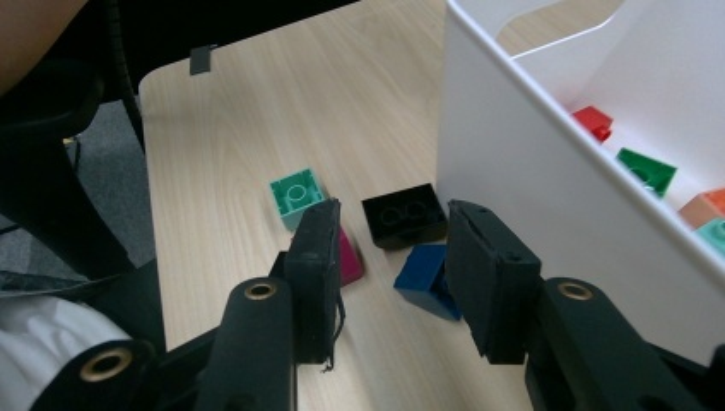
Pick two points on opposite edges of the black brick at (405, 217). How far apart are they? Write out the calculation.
True span ≈ 3.6 cm
Opposite edges: (398, 190), (412, 245)
Span in the image = √((412 - 398)² + (245 - 190)²) = 57 px
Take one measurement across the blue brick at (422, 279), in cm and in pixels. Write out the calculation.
True span ≈ 3.9 cm
Opposite edges: (415, 247), (430, 313)
Span in the image = √((430 - 415)² + (313 - 247)²) = 68 px
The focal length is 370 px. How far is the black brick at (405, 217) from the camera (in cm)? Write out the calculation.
Distance from the camera = focal length × true span / span in the image = 370 × 3.6 / 57 = 23.4 cm
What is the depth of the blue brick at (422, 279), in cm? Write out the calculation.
Distance from the camera = focal length × true span / span in the image = 370 × 3.9 / 68 = 21.2 cm
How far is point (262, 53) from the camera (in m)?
0.386
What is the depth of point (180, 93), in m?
0.364
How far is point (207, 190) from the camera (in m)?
0.292
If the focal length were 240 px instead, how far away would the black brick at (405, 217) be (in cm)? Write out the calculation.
Distance from the camera = focal length × true span / span in the image = 240 × 3.6 / 57 = 15.2 cm
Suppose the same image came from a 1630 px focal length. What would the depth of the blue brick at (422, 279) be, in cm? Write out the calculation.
Distance from the camera = focal length × true span / span in the image = 1630 × 3.9 / 68 = 93.5 cm
